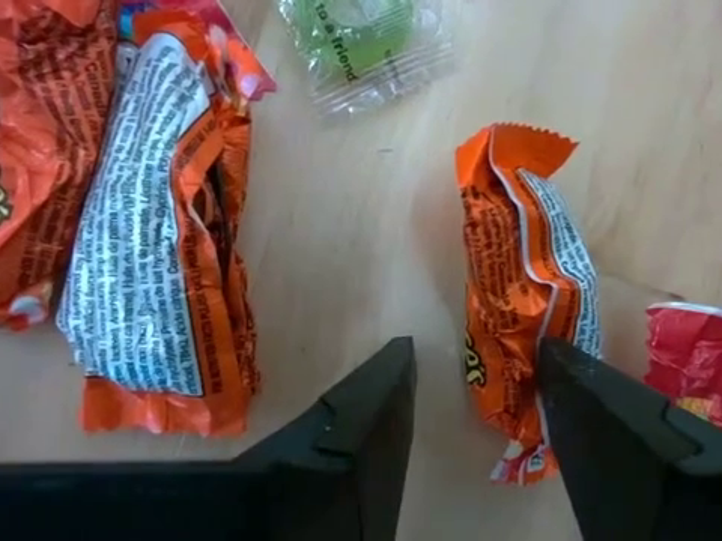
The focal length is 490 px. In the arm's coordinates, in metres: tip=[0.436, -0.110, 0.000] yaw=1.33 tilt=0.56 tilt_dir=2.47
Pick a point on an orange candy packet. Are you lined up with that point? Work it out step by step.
Orange candy packet: pixel (528, 346)
Where the gripper would land: (479, 359)
Gap right in the picture ≈ 0.007 m
Gap up in the picture ≈ 0.003 m
Picture right, in the arm's axes = (cos(yaw), sin(yaw)) = (cos(1.33), sin(1.33)) = (0.238, 0.971)
Picture up, in the arm's axes = (-sin(yaw), cos(yaw)) = (-0.971, 0.238)
Move = gap right * picture right + gap up * picture up = 0.007 * (0.238, 0.971) + 0.003 * (-0.971, 0.238) = (-0.001, 0.008) m
Goal = tip + move = (0.436, -0.110) + (-0.001, 0.008) = (0.435, -0.102) m
Distance to move = sqrt((-0.001)^2 + 0.008^2) = 0.008 m
Lined up (within 0.02 m)? 0.008 < 0.02, so yes
